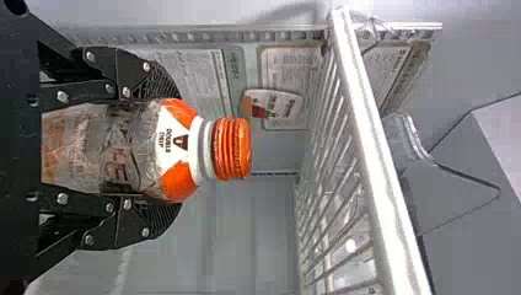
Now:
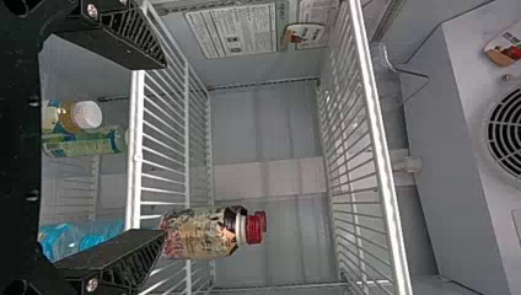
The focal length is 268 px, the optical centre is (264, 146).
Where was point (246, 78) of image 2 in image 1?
hidden
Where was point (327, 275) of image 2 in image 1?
out of view
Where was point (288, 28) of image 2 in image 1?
[246, 94]
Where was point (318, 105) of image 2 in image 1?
[297, 212]
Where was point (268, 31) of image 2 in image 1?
[217, 96]
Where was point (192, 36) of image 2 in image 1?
hidden
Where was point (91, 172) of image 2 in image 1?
out of view
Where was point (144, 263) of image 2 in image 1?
on the gripper
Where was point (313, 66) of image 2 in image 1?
[291, 158]
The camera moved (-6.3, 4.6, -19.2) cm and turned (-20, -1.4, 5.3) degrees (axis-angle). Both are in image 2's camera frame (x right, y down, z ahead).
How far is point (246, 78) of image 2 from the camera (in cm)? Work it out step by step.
In image 1: hidden, so can't triangulate
Depth by eye: about 62.9 cm
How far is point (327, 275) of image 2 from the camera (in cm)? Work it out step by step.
In image 1: out of view, so can't triangulate
Depth by eye: about 59.7 cm
